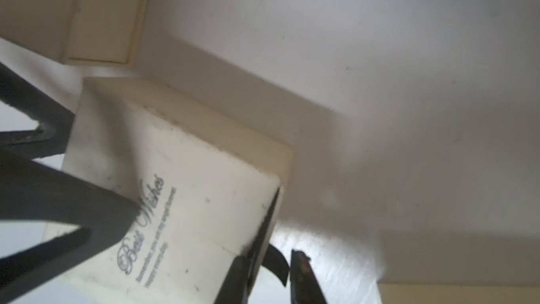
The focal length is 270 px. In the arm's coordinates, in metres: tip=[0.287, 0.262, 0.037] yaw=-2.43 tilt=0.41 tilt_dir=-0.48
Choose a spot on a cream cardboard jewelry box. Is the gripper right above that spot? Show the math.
Cream cardboard jewelry box: pixel (155, 147)
Where the gripper would land: (272, 232)
Offset right in the picture ≈ -0.036 m
Offset up in the picture ≈ 0.042 m
Picture right, in the arm's axes = (cos(yaw), sin(yaw)) = (cos(-2.43), sin(-2.43)) = (-0.757, -0.653)
Picture up, in the arm's axes = (-sin(yaw), cos(yaw)) = (0.653, -0.757)
Move = offset right × picture right + offset up × picture up = -0.036 × (-0.757, -0.653) + 0.042 × (0.653, -0.757) = (0.055, -0.008) m
Target = tip + move = (0.287, 0.262) + (0.055, -0.008) = (0.342, 0.254) m
Length of the move = √(0.055² + (-0.008)²) = 0.056 m
Lined up (within 0.02 m)? 0.056 ≥ 0.02, so no
